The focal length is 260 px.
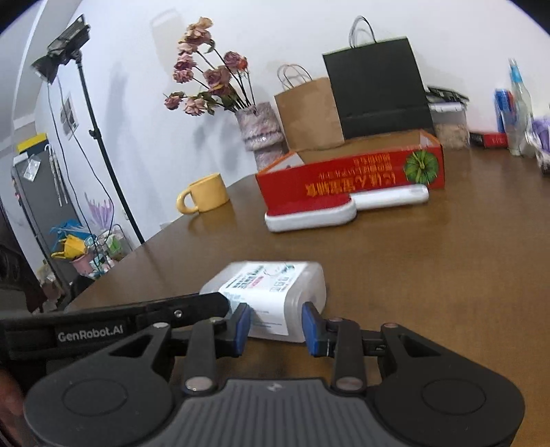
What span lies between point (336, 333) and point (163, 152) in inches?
51.87

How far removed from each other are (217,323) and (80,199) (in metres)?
2.75

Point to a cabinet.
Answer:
[41, 192]

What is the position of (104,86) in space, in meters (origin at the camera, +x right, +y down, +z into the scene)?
(-1.065, -1.005, 1.076)

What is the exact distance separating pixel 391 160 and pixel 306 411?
0.39 m

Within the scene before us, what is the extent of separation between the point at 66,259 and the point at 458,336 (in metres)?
2.91

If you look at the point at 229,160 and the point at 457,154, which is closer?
the point at 457,154

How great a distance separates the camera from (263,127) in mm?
752

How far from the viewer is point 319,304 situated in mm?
179

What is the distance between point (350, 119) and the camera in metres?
0.62

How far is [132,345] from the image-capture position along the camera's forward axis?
0.07m

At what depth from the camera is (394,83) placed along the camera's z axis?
0.51 m

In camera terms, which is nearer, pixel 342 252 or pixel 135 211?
pixel 342 252

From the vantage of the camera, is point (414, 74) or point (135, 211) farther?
point (135, 211)

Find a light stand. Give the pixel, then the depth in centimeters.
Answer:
(91, 113), 75.2 centimeters

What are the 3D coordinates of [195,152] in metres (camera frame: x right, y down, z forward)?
(-0.362, -0.432, 1.063)

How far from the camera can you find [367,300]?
0.20 m

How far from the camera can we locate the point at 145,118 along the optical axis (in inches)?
42.51

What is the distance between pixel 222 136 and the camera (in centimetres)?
96.0
